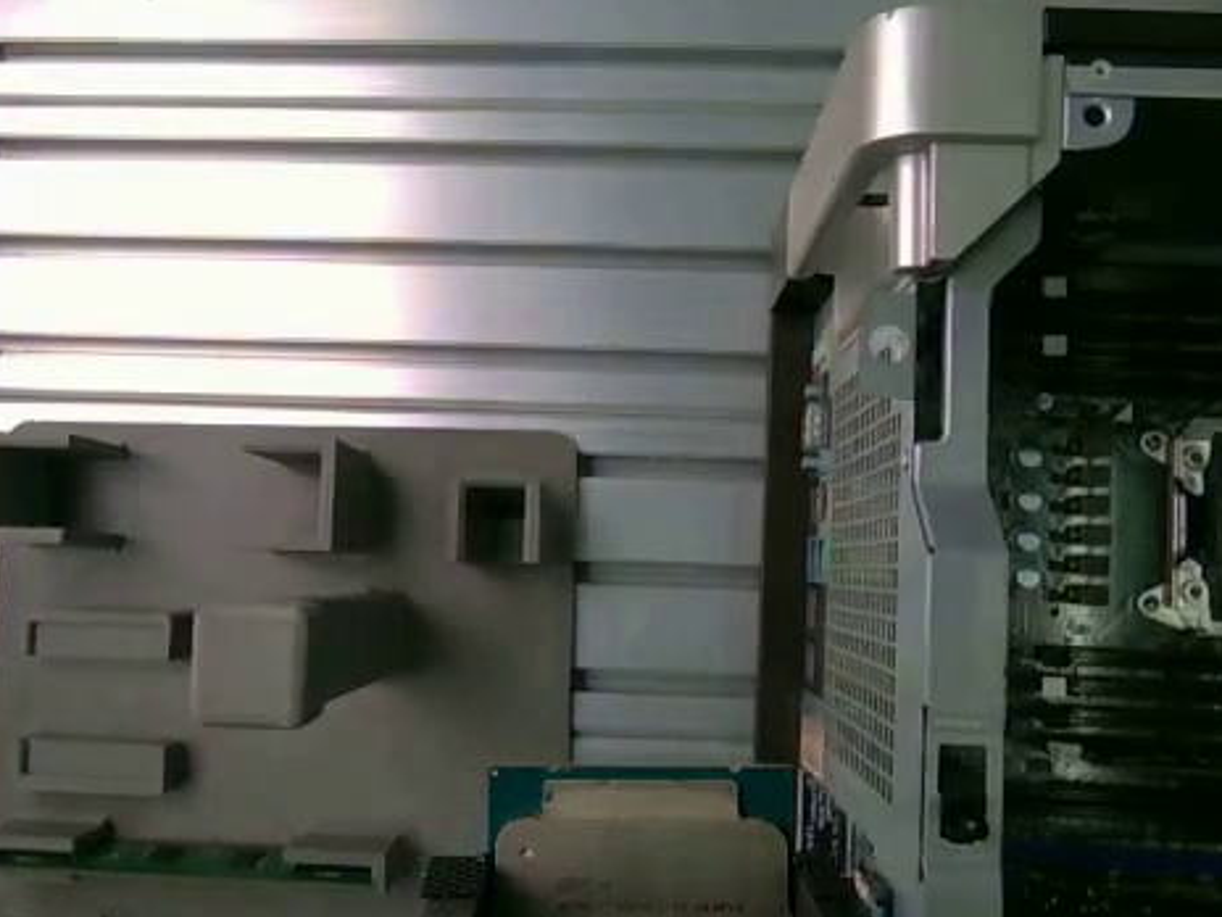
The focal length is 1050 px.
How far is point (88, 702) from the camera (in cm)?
38.8
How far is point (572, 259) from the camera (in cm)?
40.0
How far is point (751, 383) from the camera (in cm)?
39.3
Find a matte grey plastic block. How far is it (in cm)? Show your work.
Position in the image: (59, 765)
Edges: (21, 763), (184, 771)
Span in pixels = √((184 − 21)² + (771 − 763)²) = 163 px
True span ≈ 6.0 cm
Distance = focal length × true span ÷ span in pixels = 1050 × 6.0 ÷ 163 = 38.7 cm
